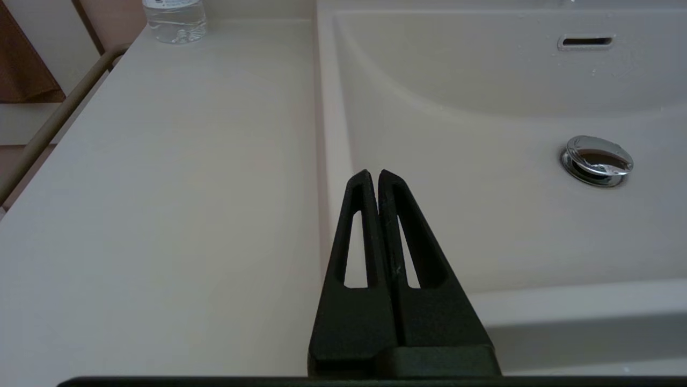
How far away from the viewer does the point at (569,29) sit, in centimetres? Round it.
About 38 centimetres.
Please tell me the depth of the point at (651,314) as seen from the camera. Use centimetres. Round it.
About 15 centimetres.
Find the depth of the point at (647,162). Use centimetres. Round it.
About 39 centimetres.
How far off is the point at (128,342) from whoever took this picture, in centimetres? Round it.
About 20 centimetres.
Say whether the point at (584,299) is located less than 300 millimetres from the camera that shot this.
Yes.
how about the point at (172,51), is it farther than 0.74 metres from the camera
No.
